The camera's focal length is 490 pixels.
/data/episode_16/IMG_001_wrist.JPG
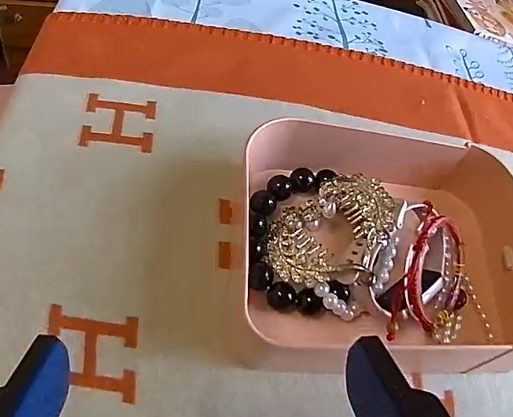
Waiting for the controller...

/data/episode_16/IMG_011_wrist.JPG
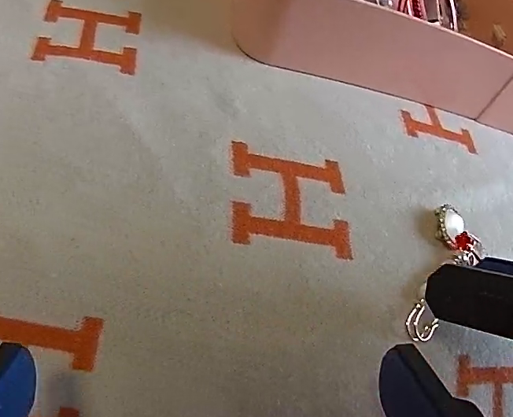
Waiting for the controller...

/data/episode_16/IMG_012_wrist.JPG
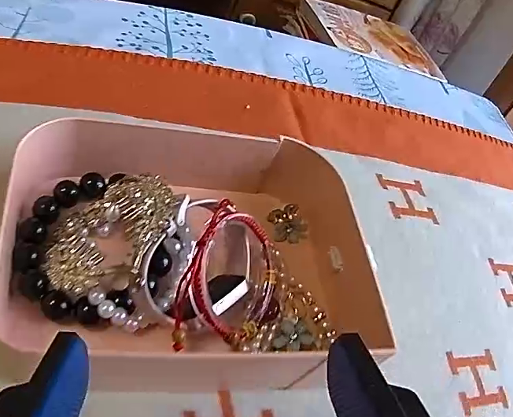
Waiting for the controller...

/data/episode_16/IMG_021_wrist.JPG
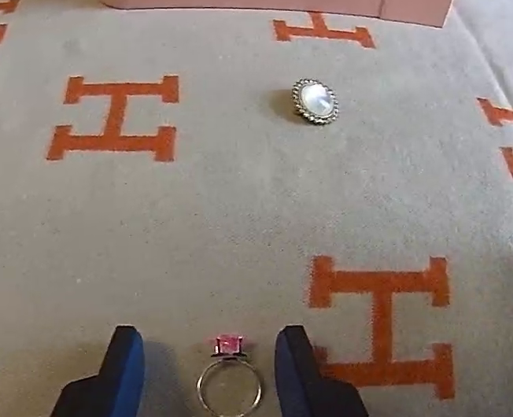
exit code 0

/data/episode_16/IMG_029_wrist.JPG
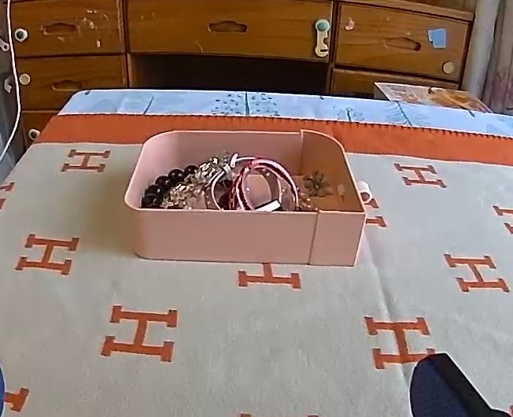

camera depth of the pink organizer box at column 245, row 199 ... 371 mm
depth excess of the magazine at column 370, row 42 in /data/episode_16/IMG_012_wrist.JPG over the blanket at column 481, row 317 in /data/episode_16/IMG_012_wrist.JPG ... 454 mm
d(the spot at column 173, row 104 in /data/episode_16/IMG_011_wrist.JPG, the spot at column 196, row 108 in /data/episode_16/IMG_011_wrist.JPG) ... 9 mm
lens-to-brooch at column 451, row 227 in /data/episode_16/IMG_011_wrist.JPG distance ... 193 mm
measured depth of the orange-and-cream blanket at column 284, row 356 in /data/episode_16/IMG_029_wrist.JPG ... 296 mm
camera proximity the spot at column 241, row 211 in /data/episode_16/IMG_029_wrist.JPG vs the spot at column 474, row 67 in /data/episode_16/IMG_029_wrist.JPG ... the spot at column 241, row 211 in /data/episode_16/IMG_029_wrist.JPG
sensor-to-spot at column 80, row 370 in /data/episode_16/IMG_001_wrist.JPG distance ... 213 mm
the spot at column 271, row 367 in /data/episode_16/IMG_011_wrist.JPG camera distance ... 147 mm
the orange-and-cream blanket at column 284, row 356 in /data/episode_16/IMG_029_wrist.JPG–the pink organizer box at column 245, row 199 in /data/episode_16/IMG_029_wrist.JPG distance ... 128 mm
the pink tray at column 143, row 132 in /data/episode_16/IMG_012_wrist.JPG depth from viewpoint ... 252 mm
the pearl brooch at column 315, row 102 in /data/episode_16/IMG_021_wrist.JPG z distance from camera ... 177 mm
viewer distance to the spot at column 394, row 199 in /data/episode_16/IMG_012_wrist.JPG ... 361 mm
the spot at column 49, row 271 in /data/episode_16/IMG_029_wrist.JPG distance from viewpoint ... 345 mm
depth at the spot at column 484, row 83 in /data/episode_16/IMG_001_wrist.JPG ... 415 mm
